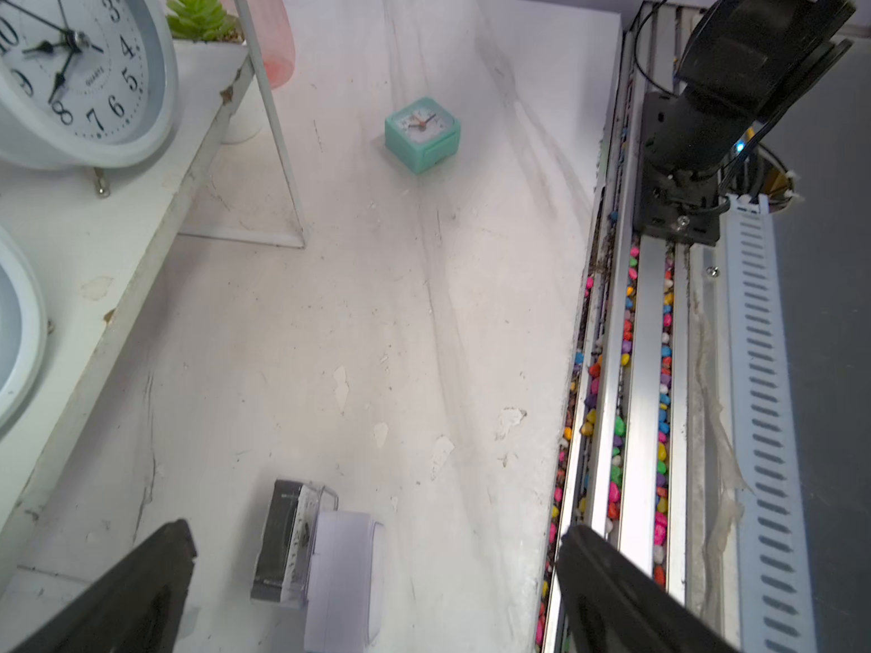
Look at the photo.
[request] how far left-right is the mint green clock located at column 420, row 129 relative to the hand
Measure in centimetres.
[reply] right: 4.2 cm
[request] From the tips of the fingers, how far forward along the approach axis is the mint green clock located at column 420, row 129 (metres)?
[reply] 0.383 m
